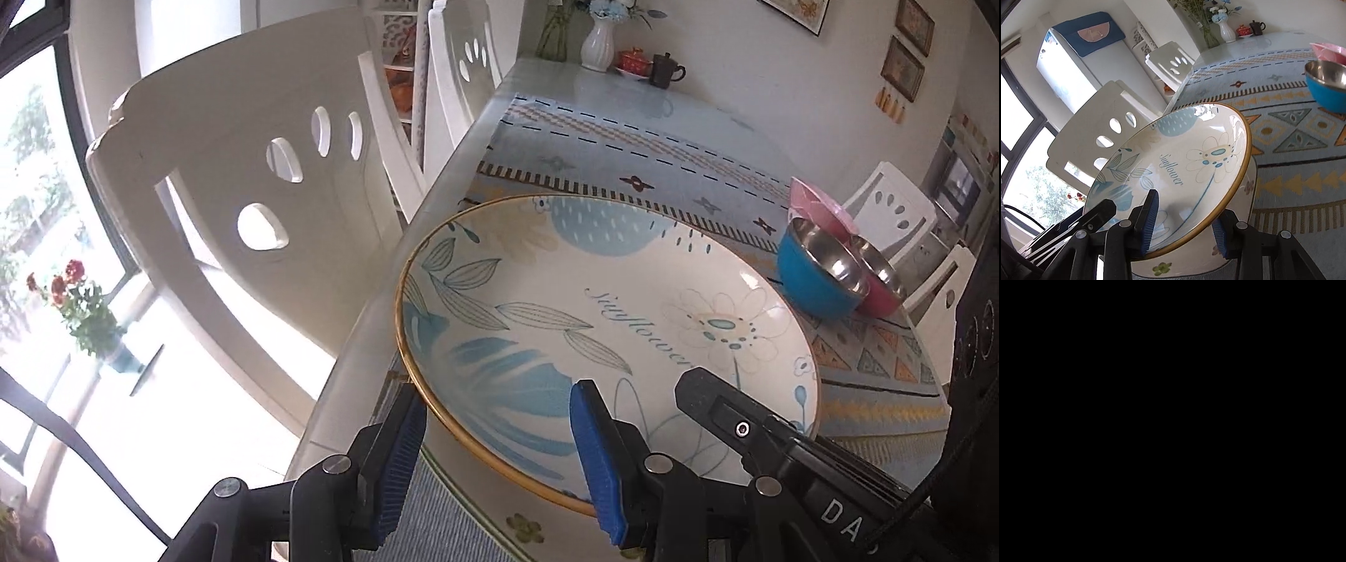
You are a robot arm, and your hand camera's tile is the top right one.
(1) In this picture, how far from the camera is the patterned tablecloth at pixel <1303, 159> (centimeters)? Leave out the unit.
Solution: 13.8
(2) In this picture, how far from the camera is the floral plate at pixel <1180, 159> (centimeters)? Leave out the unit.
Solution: 17.1
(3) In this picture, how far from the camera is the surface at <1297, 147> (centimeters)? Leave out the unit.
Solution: 15.5
